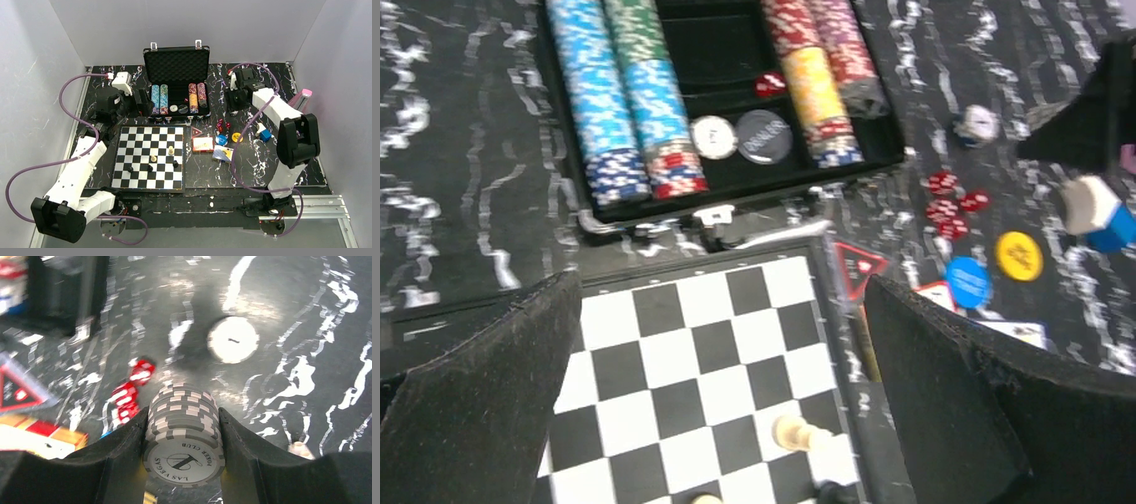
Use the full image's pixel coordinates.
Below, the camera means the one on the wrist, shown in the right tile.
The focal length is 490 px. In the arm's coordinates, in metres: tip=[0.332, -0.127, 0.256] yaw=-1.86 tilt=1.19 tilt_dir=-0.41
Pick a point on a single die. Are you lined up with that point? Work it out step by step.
Single die: pixel (770, 84)
Where the gripper would land if it went straight down: (632, 338)
Offset right in the picture ~ 0.104 m
Offset up in the picture ~ 0.222 m
Picture right, in the arm's axes = (cos(yaw), sin(yaw)) = (cos(-1.86), sin(-1.86)) = (-0.285, -0.958)
Picture up, in the arm's axes = (-sin(yaw), cos(yaw)) = (0.958, -0.285)
Move = offset right * picture right + offset up * picture up = 0.104 * (-0.285, -0.958) + 0.222 * (0.958, -0.285) = (0.183, -0.163) m
Target = tip + move = (0.332, -0.127) + (0.183, -0.163) = (0.515, -0.290) m
Distance to move = sqrt(0.183**2 + (-0.163)**2) = 0.245 m
Lined up (within 0.02 m)? 0.245 >= 0.02, so no
